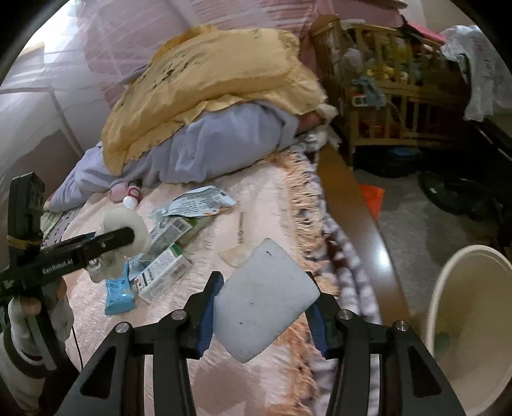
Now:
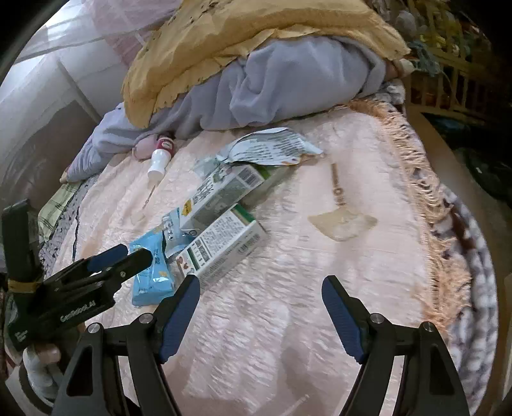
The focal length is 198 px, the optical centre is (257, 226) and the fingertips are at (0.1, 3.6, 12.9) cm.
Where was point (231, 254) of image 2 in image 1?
[166, 276]
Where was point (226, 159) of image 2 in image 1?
[165, 213]
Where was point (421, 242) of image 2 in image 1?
[294, 265]
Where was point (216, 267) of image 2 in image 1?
[158, 285]
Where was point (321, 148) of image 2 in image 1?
[236, 200]
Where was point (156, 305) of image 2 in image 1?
[122, 313]
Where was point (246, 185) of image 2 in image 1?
[179, 230]
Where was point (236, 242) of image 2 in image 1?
[169, 269]
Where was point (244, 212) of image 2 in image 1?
[177, 249]
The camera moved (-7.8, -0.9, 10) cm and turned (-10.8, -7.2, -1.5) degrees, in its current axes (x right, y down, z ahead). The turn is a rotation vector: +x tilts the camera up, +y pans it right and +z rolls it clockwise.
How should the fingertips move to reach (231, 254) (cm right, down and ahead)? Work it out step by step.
Same point in image 1: (166, 276)
Lens distortion: too large to triangulate
Depth ≈ 20.4 cm
Right of the camera = (x − centre x) × depth ÷ focal length = (231 − 257) × 20.4 ÷ 198 = -2.7 cm
Down from the camera = (y − centre y) × depth ÷ focal length = (254 − 226) × 20.4 ÷ 198 = 2.9 cm
From the fingertips = (right, down, depth) − fingertips = (-2.7, 2.9, 20.4) − (0.1, 3.6, 12.9) = (-2.8, -0.7, 7.5) cm
Would the fingertips close on that exact spot? no
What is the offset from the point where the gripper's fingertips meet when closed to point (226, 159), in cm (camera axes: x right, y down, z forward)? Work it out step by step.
Same point in image 1: (165, 213)
Lens distortion: too large to triangulate
Depth ≈ 21.7 cm
Right of the camera ≈ -3.6 cm
Down from the camera ≈ -7.7 cm
From the fingertips = (right, down, depth) − fingertips = (-3.6, -7.7, 21.7) − (0.1, 3.6, 12.9) = (-3.7, -11.3, 8.8) cm
Would the fingertips close on that exact spot? no
